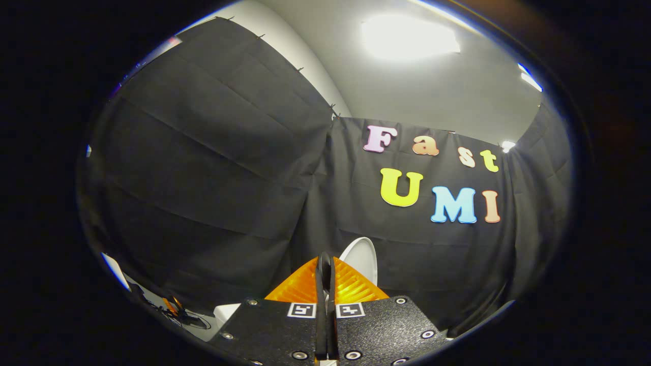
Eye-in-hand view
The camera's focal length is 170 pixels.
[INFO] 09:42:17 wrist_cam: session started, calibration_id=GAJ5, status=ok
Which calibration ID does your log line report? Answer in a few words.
Calibration ID GAJ5
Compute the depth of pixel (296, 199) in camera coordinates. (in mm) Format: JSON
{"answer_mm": 977}
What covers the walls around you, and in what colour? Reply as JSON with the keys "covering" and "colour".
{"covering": "cloth", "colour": "black"}
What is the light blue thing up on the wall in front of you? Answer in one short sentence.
It is a letter M.
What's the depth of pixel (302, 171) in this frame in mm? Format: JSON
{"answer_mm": 1036}
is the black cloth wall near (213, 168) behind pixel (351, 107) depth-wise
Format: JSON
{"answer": false}
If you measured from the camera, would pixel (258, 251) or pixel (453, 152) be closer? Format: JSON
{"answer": "pixel (258, 251)"}
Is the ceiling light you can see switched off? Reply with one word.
No
